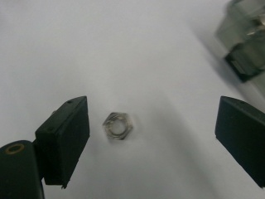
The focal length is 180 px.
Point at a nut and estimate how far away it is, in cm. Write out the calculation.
Pixel: (117, 125)
Edge pixels: (103, 126), (132, 126)
Size in pixels = 132 − 103 = 29 px
True size ≈ 2.3 cm
Depth = focal length × true size ÷ size in pixels = 180 × 2.3 ÷ 29 = 14.3 cm
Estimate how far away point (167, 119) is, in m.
0.147
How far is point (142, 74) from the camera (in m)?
0.157
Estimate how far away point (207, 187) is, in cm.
13.4
